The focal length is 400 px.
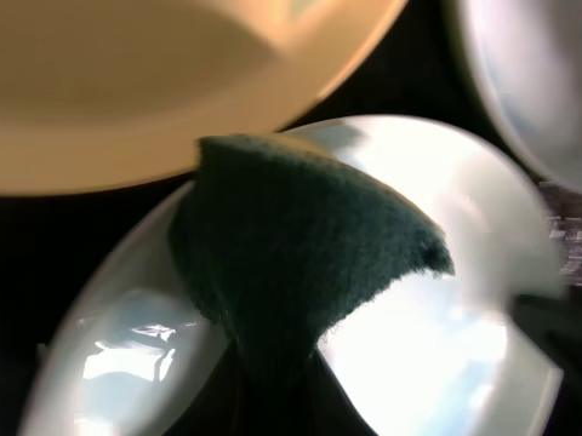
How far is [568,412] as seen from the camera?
203 mm

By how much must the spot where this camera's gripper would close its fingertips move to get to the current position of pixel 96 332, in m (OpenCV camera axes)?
(-0.046, -0.004, 0.006)

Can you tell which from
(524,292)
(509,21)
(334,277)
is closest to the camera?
(334,277)

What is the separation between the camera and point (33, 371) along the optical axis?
0.097m

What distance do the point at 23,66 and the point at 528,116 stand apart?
0.150 m

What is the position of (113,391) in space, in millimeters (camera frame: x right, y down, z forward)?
(-50, 49, 107)

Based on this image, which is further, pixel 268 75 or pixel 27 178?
pixel 268 75

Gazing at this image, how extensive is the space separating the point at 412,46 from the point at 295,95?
0.162 feet

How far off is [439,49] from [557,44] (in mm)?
42

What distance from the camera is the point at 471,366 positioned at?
16.9 centimetres

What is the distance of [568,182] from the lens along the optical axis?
0.469 ft

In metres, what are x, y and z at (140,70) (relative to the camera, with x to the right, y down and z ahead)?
(-0.037, -0.036, 0.094)

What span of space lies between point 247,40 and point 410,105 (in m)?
0.057

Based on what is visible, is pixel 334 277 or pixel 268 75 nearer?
pixel 334 277

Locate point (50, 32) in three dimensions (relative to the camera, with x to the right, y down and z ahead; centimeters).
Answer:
(-5.4, -4.2, 8.4)

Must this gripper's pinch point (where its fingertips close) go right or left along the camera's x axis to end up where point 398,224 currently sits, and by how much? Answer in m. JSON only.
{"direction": "right", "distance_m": 0.026}

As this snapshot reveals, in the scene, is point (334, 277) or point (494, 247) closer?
point (334, 277)

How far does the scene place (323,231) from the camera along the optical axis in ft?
0.238

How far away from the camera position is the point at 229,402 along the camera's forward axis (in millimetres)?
63

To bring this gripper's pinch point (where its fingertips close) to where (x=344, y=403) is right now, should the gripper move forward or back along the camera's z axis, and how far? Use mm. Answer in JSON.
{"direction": "back", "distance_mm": 32}

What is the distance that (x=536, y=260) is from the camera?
0.498ft

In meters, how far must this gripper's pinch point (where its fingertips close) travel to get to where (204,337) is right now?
0.026

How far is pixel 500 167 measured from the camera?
0.125 metres

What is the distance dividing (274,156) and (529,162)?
108mm

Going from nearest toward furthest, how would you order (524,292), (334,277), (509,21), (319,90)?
(334,277), (319,90), (509,21), (524,292)

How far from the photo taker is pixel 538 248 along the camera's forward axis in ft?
0.490

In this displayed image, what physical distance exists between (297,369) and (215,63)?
76 mm
